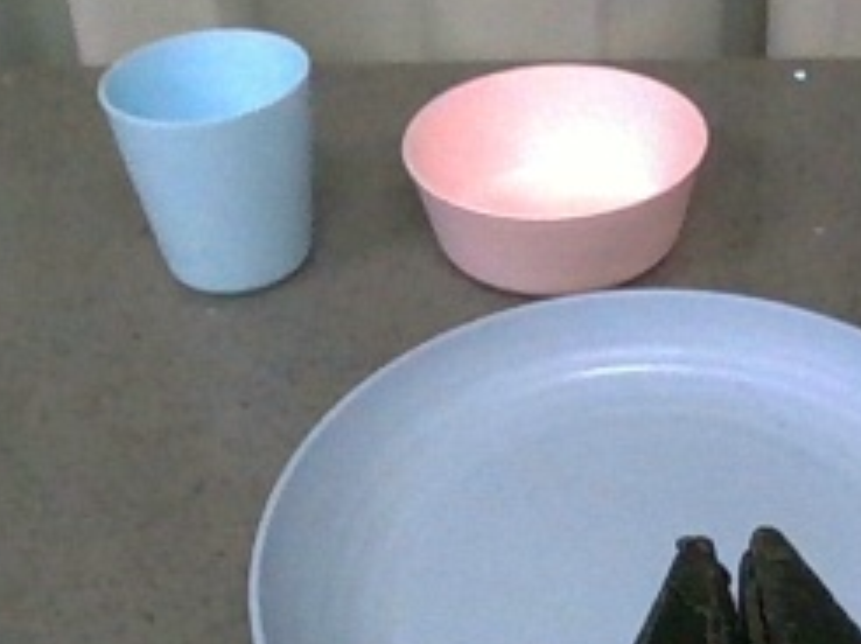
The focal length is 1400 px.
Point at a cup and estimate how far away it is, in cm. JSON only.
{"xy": [190, 169], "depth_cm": 49.9}
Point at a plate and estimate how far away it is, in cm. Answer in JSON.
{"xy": [470, 530], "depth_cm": 41.9}
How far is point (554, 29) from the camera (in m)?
0.694
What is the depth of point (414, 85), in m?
0.685
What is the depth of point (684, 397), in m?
0.467
